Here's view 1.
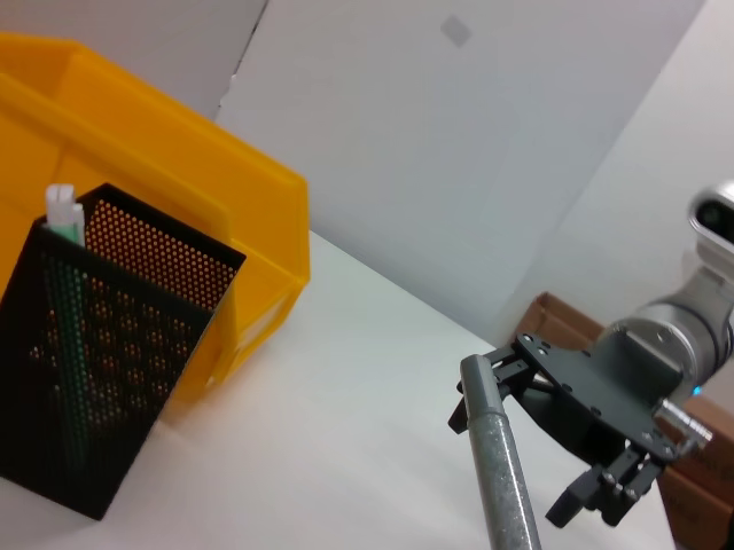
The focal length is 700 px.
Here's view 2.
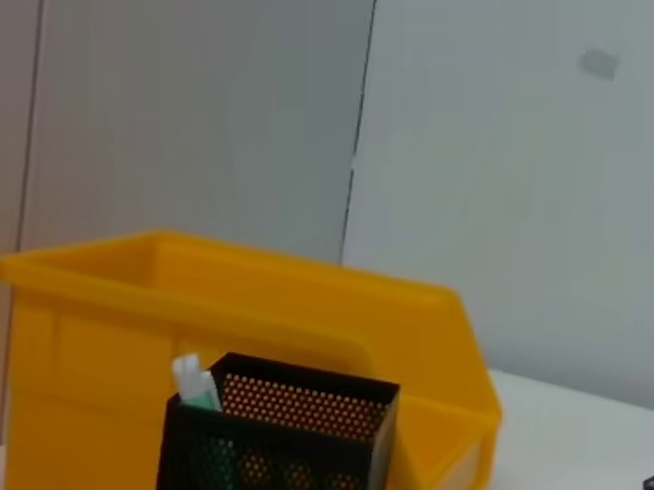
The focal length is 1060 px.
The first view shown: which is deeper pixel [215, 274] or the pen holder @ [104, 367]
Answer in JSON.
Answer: {"result": "pixel [215, 274]"}
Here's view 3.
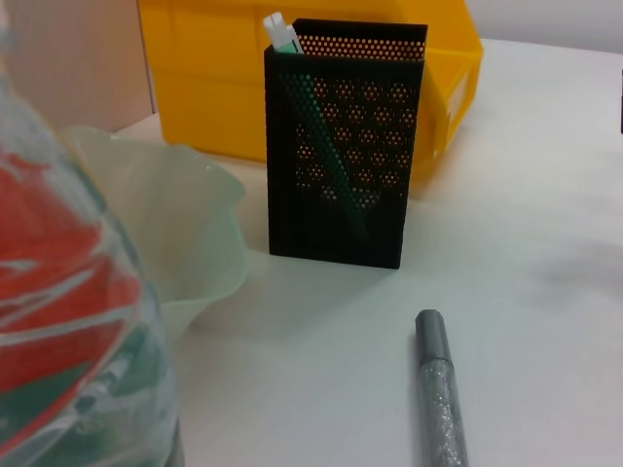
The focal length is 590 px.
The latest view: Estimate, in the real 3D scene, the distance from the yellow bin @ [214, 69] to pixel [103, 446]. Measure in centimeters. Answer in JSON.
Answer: {"result_cm": 33.1}
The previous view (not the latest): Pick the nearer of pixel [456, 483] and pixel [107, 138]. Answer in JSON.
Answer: {"result": "pixel [456, 483]"}
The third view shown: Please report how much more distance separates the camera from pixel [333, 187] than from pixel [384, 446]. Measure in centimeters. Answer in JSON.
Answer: {"result_cm": 7.8}
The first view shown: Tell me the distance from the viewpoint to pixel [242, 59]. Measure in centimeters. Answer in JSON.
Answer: {"result_cm": 80.0}
